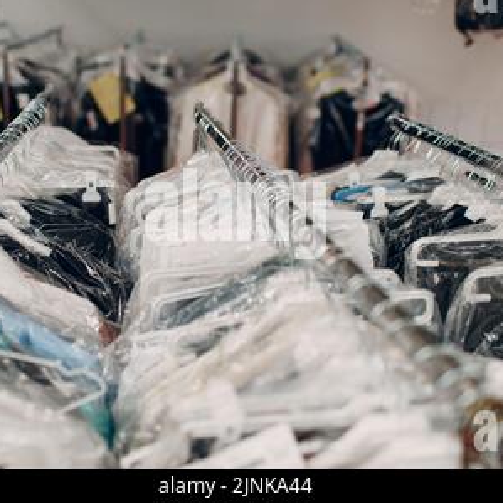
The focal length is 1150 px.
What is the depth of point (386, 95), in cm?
468.5
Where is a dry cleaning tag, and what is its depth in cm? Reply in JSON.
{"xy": [110, 98], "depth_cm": 472.0}
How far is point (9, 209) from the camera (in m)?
2.873
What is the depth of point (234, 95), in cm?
453.9
